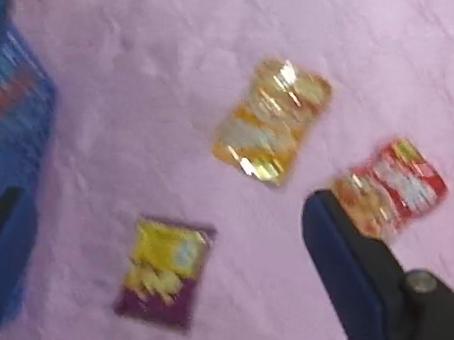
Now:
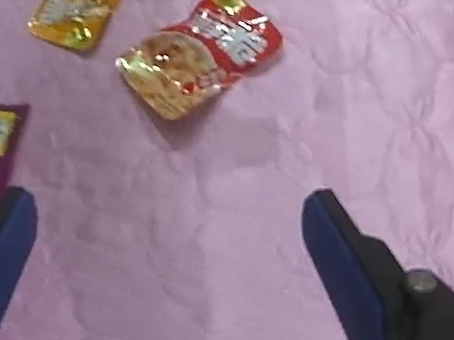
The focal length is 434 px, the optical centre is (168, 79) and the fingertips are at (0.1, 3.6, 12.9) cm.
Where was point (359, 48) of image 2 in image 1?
out of view
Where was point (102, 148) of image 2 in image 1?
[290, 279]
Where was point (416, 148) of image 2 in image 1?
out of view
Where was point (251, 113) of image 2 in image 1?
[417, 253]
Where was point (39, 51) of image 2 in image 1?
[225, 175]
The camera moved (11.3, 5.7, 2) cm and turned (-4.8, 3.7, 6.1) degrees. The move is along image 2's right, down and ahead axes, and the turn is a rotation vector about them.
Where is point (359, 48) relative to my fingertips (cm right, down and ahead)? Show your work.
Same point in image 1: out of view, so can't triangulate
Depth ≈ 23.0 cm
Right of the camera ≈ 10.9 cm
Down from the camera ≈ -1.8 cm
Offset = (right, down, depth) - fingertips = (10.9, -1.8, 23.0) - (0.1, 3.6, 12.9) = (10.8, -5.4, 10.1) cm
Between the fingers? no
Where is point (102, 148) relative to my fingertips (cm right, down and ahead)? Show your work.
Same point in image 1: (290, 279)
Lens distortion: too large to triangulate
Depth ≈ 24.6 cm
Right of the camera = (x - centre x) * depth / focal length = (102 - 168) * 24.6 / 434 = -3.7 cm
Down from the camera = (y - centre y) * depth / focal length = (148 - 79) * 24.6 / 434 = 3.9 cm
Offset = (right, down, depth) - fingertips = (-3.7, 3.9, 24.6) - (0.1, 3.6, 12.9) = (-3.8, 0.3, 11.7) cm
Between the fingers? no
